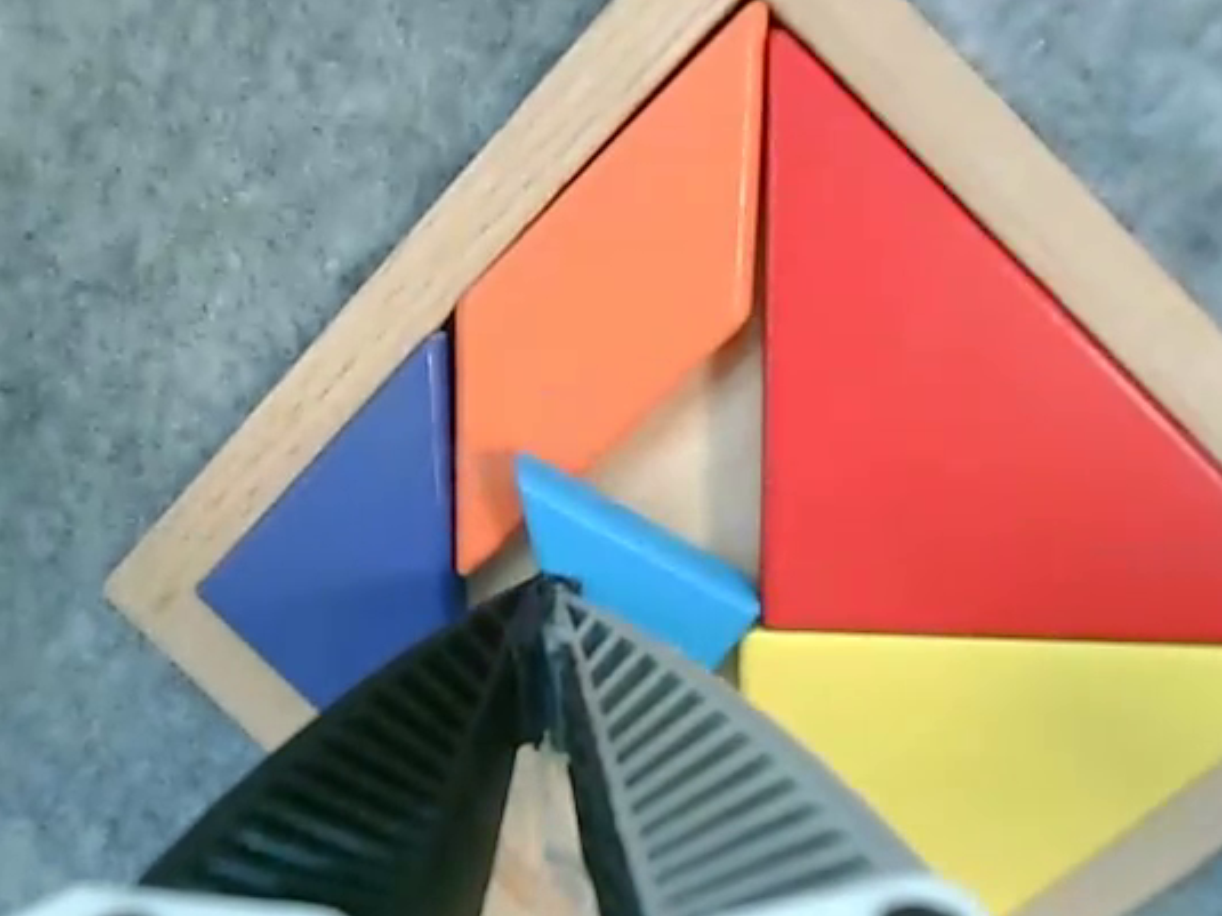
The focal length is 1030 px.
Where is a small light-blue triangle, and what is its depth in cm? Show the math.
Pixel: (672, 590)
Endpoints: (523, 506), (744, 631)
Apparent size = √((744 - 523)² + (631 - 506)²) = 254 px
Physical size ≈ 3.1 cm
Distance from the camera = focal length · physical size / apparent size = 1030 · 3.1 / 254 = 12.6 cm
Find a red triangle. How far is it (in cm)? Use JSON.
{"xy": [976, 476], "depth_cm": 11.8}
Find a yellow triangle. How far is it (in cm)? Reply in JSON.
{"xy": [1006, 754], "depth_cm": 12.5}
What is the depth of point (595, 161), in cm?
11.7
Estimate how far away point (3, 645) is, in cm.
15.3
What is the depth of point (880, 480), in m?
0.120
